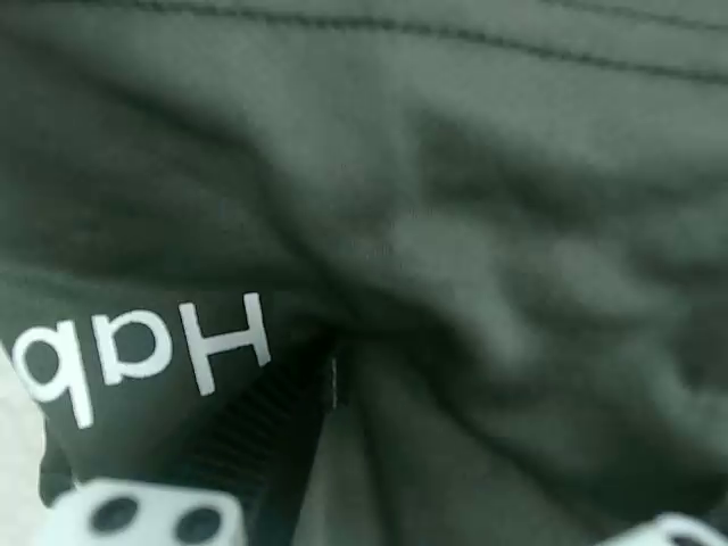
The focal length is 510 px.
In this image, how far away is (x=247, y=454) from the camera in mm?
90

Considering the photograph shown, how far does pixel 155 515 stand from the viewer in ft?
0.23

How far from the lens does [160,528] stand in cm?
6.9

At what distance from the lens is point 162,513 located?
71 mm

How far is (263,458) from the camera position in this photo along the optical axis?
0.295ft

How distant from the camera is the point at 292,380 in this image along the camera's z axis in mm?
111

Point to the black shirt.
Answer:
(489, 205)

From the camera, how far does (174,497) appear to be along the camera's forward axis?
0.07m
